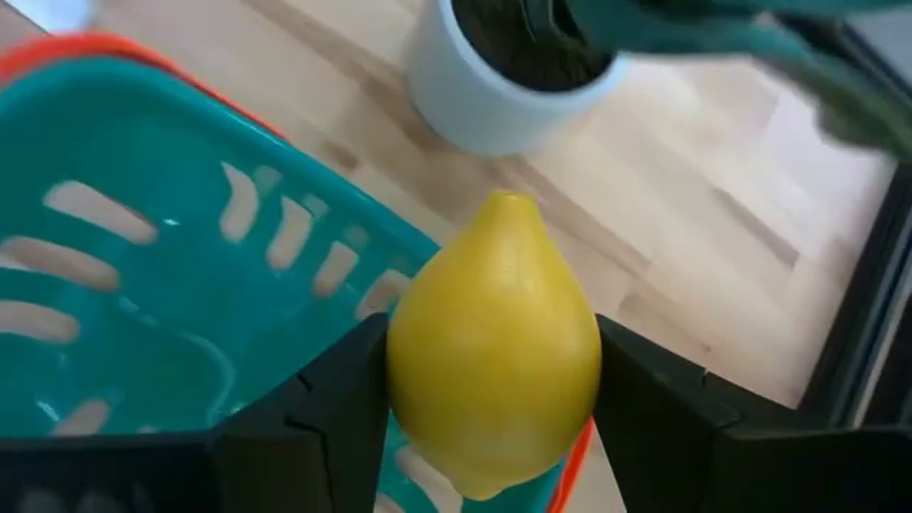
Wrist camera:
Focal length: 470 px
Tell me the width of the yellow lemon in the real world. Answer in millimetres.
43 mm

